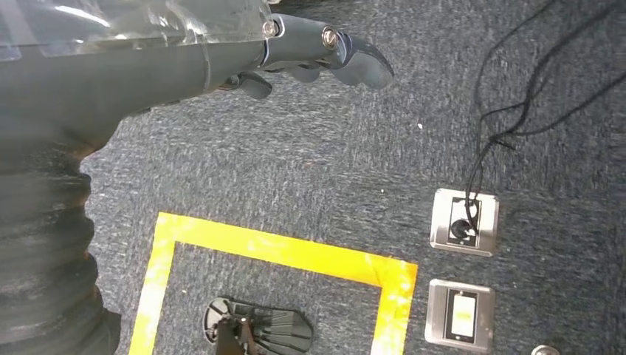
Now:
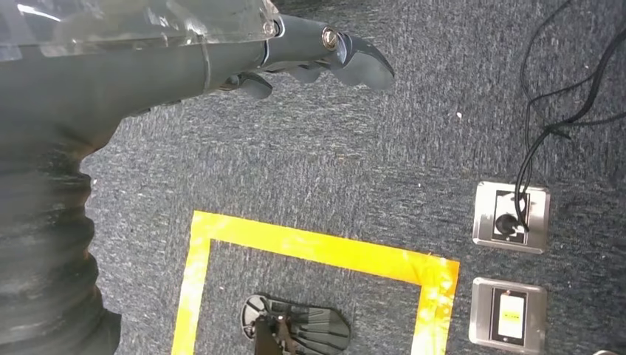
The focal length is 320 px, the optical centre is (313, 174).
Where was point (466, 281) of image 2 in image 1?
[423, 283]
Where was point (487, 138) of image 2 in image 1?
[445, 148]
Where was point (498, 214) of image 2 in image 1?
[453, 220]
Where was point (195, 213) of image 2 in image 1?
[160, 215]
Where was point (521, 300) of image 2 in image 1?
[472, 300]
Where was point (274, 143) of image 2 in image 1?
[244, 147]
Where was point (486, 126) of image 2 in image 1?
[444, 137]
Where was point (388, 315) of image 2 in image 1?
[350, 317]
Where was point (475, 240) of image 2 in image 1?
[432, 244]
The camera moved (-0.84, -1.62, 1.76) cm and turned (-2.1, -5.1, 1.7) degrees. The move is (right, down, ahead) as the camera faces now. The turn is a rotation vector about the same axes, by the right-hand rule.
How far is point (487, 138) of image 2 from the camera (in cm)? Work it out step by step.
In image 1: (445, 148)
Lens distortion: small
Without the rotation = (445, 148) rotated by (2.1, 5.1, -1.7) degrees = (479, 130)
Parallax in x = 479 − 487 = -8 px, too small to triangulate
Depth by eye ≈ 59.4 cm
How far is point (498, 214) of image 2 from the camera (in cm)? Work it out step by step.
In image 1: (453, 220)
Lens distortion: small
Without the rotation = (453, 220) rotated by (2.1, 5.1, -1.7) degrees = (489, 205)
Parallax in x = 489 − 498 = -9 px, too small to triangulate
Depth by eye ≈ 57.4 cm
